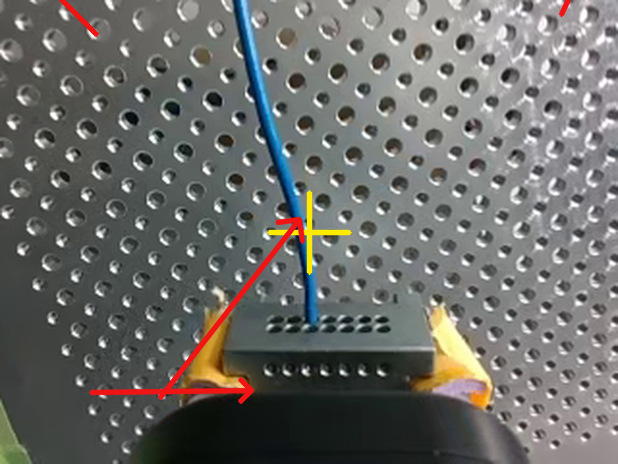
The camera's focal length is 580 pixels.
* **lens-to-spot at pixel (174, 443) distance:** 7.7 centimeters
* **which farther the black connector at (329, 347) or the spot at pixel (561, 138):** The spot at pixel (561, 138)
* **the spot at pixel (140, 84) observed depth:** 27.0 centimeters
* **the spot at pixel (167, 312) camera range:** 31.1 centimeters
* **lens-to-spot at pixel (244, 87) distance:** 27.4 centimeters
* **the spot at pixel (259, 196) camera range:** 29.8 centimeters
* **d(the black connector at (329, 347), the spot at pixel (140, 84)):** 19.9 centimeters
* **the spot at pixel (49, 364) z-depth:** 31.7 centimeters
